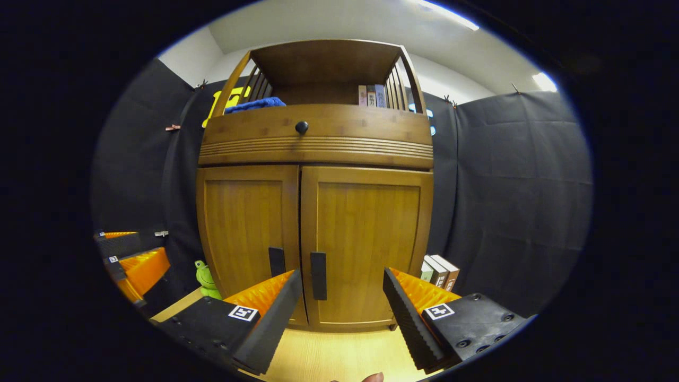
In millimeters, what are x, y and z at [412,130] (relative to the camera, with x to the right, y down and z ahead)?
(161, -166, 334)

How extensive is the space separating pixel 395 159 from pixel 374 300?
0.386m

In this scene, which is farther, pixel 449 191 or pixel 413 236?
pixel 449 191

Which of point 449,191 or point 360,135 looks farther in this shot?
point 449,191

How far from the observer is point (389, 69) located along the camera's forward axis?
52.7 centimetres

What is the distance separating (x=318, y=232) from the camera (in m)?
0.331

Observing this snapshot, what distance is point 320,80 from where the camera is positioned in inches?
25.87

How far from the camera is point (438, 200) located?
1.012 meters

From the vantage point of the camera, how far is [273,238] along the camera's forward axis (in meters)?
0.321

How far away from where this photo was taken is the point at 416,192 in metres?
0.337

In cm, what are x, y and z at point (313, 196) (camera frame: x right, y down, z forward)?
(-5.2, 0.3, 32.5)

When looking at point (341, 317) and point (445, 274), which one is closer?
point (341, 317)

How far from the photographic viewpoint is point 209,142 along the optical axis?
0.992ft

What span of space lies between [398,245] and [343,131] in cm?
29.7

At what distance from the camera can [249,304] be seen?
76 millimetres

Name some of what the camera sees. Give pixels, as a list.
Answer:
- green frog toy (205, 278)

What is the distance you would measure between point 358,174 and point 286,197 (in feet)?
0.494

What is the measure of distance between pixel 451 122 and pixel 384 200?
1.218 metres
